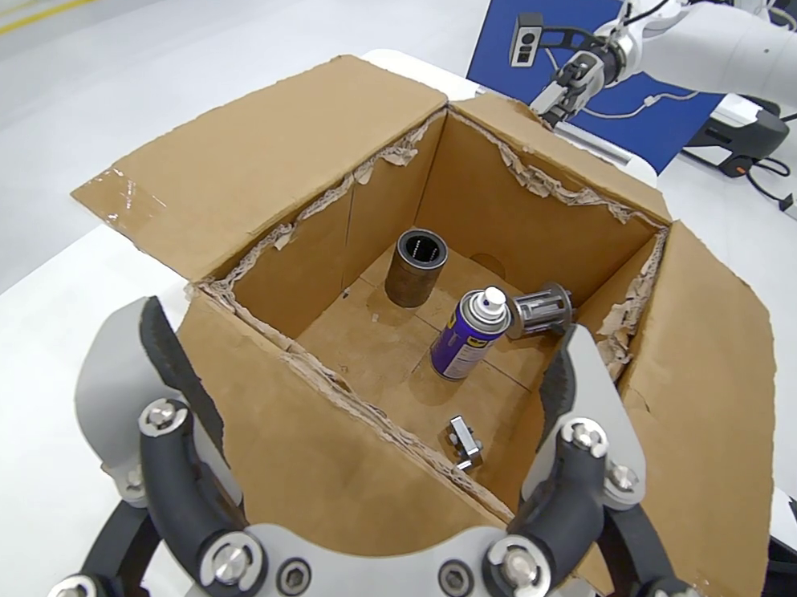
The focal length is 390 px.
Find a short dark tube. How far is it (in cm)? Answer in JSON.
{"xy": [418, 268], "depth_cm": 35.9}
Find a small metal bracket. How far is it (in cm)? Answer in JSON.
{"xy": [465, 443], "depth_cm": 32.3}
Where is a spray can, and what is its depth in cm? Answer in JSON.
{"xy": [471, 334], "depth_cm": 31.1}
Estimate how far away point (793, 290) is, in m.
1.641
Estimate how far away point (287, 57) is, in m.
2.063
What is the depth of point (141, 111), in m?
1.616
